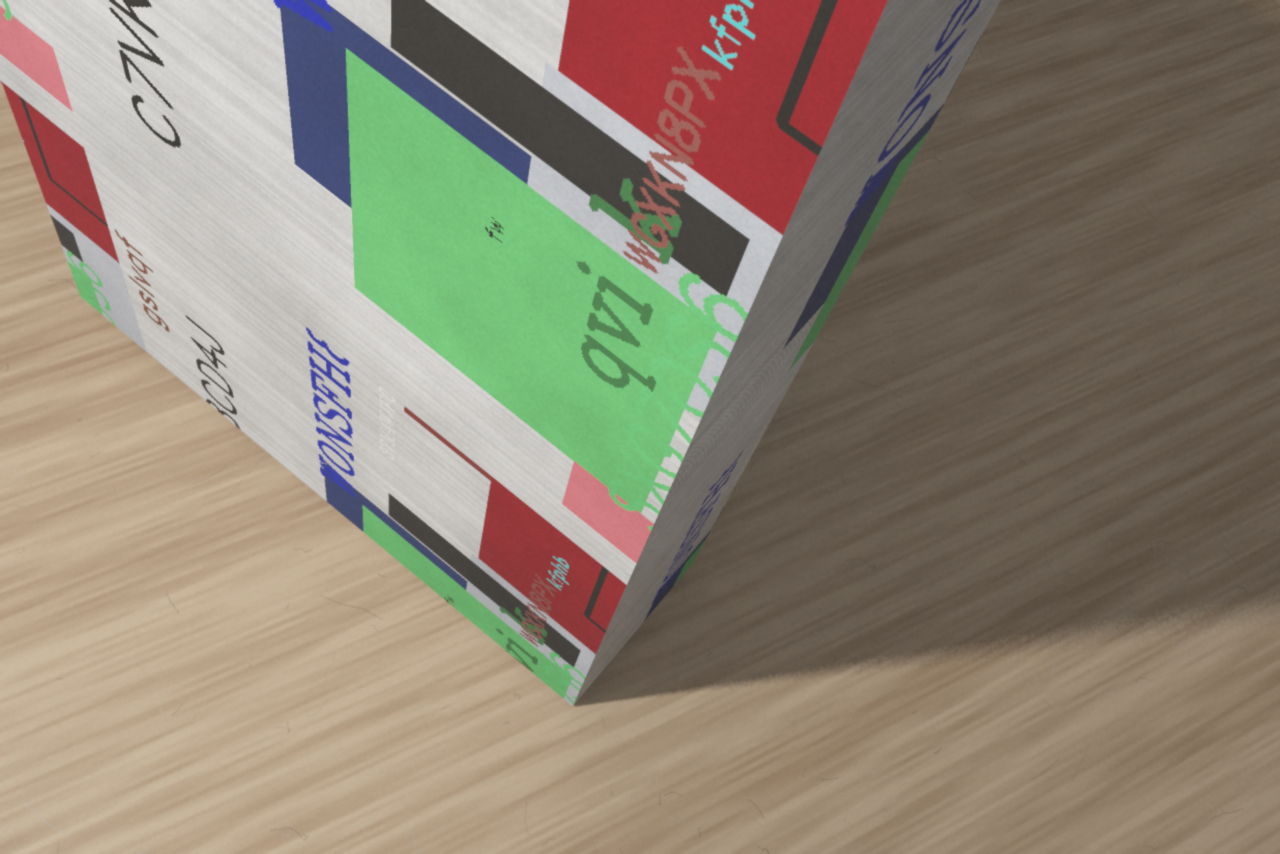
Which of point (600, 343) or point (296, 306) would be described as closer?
point (600, 343)

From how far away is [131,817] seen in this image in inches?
13.69

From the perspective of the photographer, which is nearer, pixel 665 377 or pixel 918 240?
pixel 665 377

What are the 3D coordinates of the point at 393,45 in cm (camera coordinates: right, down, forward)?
(-3.8, -5.8, 20.7)

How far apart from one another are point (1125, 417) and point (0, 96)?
386 millimetres

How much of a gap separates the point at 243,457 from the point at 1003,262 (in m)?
0.266

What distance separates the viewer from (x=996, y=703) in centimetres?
40.2

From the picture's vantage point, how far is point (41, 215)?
423 millimetres

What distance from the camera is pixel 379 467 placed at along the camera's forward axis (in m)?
0.344

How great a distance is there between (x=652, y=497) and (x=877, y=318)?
22.2 centimetres

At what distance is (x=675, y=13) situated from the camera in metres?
0.163

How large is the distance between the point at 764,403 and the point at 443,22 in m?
0.121

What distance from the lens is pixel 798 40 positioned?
153mm

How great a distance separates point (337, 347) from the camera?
306mm

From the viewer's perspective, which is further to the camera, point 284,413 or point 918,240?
point 918,240

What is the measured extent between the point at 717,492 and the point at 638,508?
0.220 feet

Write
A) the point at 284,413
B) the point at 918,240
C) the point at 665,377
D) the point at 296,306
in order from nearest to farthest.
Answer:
1. the point at 665,377
2. the point at 296,306
3. the point at 284,413
4. the point at 918,240

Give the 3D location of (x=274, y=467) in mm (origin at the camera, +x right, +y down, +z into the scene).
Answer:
(-107, 12, 398)

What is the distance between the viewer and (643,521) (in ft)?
0.875

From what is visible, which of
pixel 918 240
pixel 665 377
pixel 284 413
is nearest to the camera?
pixel 665 377

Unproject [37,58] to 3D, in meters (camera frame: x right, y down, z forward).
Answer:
(-0.134, -0.082, 0.302)

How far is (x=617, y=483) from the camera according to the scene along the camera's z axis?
0.262 metres

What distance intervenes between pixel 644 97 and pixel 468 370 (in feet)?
0.342
